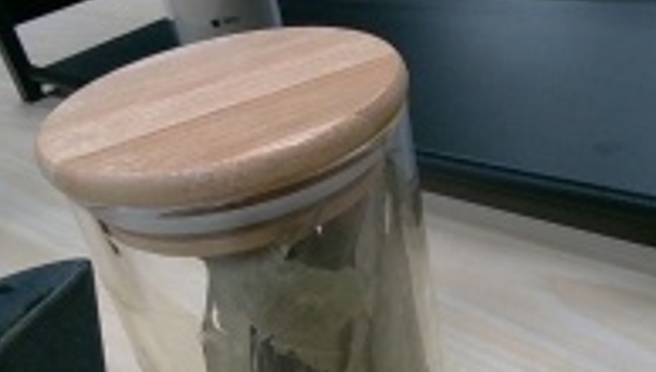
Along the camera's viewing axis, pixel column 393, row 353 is 0.127 m out.
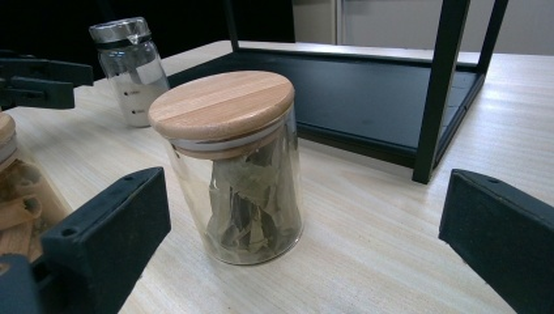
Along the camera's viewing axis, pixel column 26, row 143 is 0.324 m out.
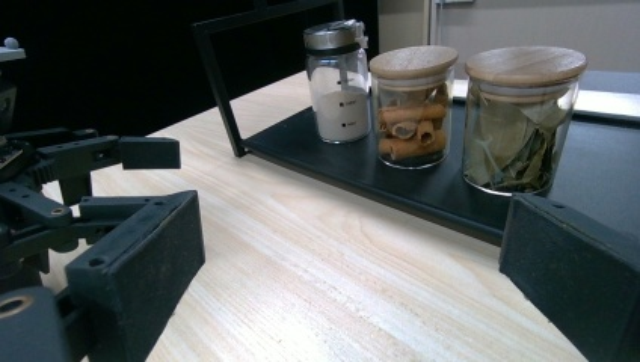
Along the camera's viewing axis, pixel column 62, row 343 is 0.046 m out.
